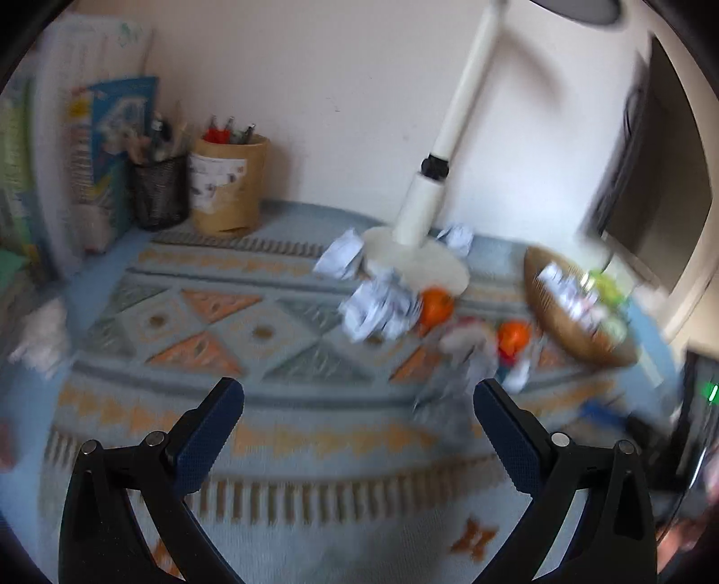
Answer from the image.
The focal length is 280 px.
Estimate the camera's range to the spot at [506, 381].
1. 11 cm
2. 21 cm
-> 2
At what distance from the camera does the spot at [322, 397] appear?
1. 19 cm
2. 11 cm
-> 1
Now determine: the spot at [472, 347] or the spot at [446, 294], which is farther from the camera?
1. the spot at [472, 347]
2. the spot at [446, 294]
-> 2
Any idea how far the spot at [491, 514] is from the spot at [491, 347]?
1. 27 cm
2. 15 cm
-> 2
What's the distance to the spot at [491, 514] from the camera position?
1. 14 cm
2. 23 cm
-> 1
Tell me how far into the scene the spot at [318, 204] sits, measured from the camera.
1. 77 cm
2. 21 cm
3. 11 cm
4. 40 cm
-> 4
Now find how far the spot at [322, 397] is from the spot at [472, 347].
1. 19 cm
2. 28 cm
3. 14 cm
-> 3
What's the depth to the spot at [491, 347]?
1. 8 cm
2. 23 cm
3. 14 cm
-> 2
